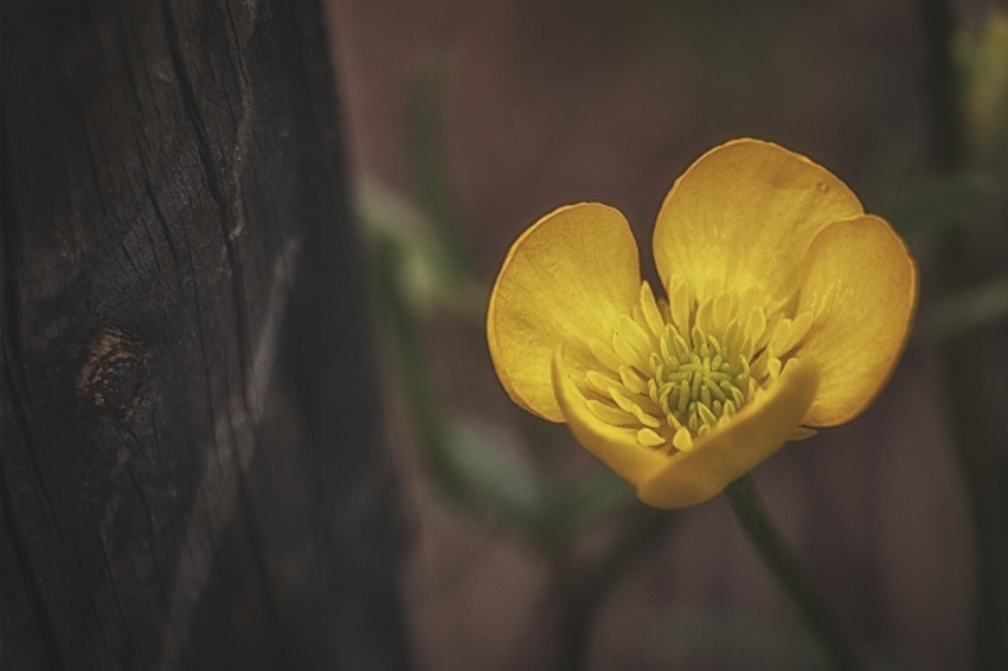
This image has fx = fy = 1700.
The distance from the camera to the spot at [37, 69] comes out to 8cm.
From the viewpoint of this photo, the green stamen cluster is 10cm away.
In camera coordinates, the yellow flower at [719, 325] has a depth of 10cm.
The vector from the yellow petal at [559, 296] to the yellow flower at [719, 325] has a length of 1cm.
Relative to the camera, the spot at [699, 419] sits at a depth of 10cm.
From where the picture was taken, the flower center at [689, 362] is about 10cm away.
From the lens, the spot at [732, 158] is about 9cm away.
